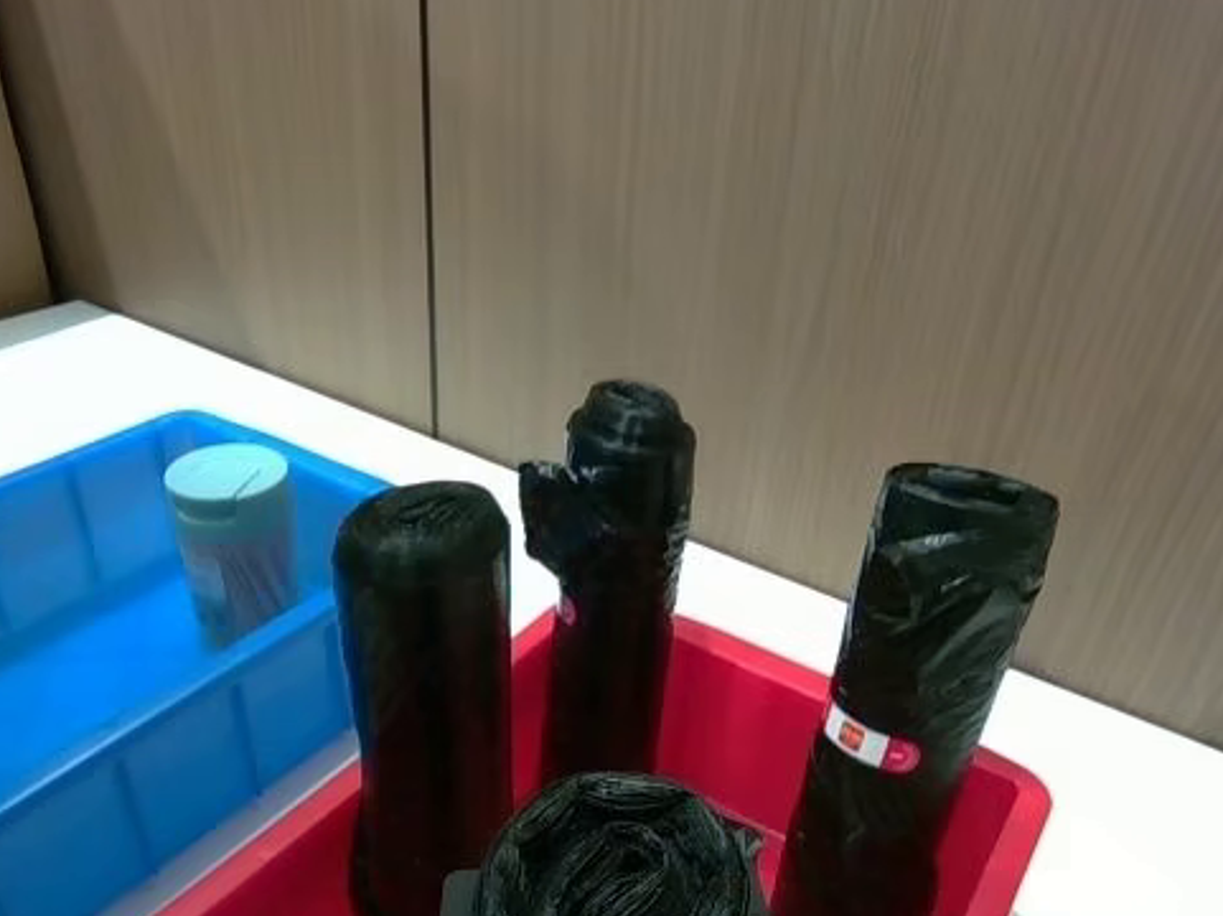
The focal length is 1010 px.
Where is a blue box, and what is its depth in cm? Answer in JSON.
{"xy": [8, 726], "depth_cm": 39.7}
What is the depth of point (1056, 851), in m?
0.38
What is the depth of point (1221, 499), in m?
0.39
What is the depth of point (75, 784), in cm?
29.4
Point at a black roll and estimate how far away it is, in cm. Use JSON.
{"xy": [420, 553], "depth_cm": 22.3}
